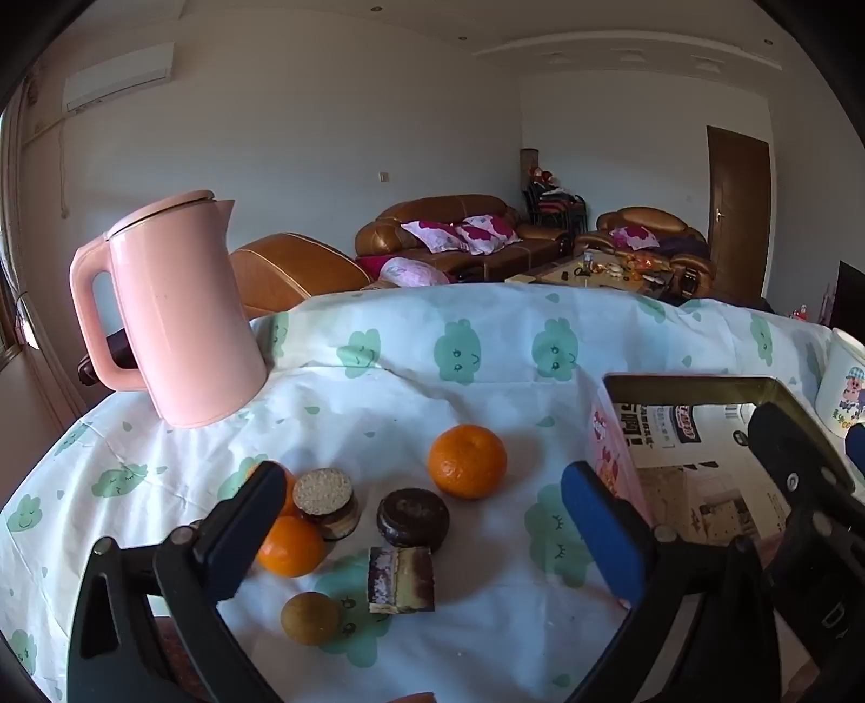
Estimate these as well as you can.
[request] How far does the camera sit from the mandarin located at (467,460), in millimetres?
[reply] Around 177 millimetres.
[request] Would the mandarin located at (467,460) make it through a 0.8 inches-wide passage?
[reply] No.
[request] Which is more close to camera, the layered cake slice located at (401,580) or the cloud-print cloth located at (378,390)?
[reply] The layered cake slice.
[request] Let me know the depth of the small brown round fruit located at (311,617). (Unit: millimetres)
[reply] Around 110 millimetres.
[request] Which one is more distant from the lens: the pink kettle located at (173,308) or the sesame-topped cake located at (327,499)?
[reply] The pink kettle.
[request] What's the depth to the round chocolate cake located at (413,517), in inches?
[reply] Around 6.2 inches.
